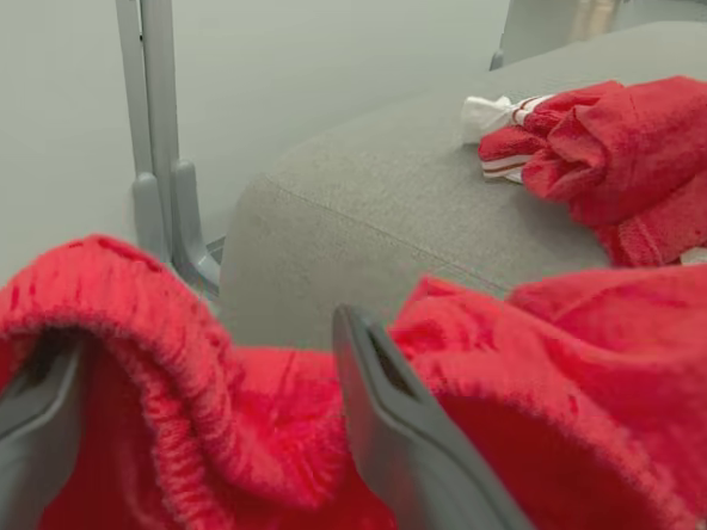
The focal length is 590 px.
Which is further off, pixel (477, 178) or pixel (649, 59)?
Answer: pixel (649, 59)
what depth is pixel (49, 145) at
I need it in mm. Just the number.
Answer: 627
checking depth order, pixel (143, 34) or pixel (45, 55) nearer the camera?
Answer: pixel (45, 55)
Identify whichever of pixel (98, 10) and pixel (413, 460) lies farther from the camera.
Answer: pixel (98, 10)
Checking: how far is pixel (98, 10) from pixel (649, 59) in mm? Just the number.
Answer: 696
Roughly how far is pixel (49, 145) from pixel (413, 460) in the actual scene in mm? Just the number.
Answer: 672
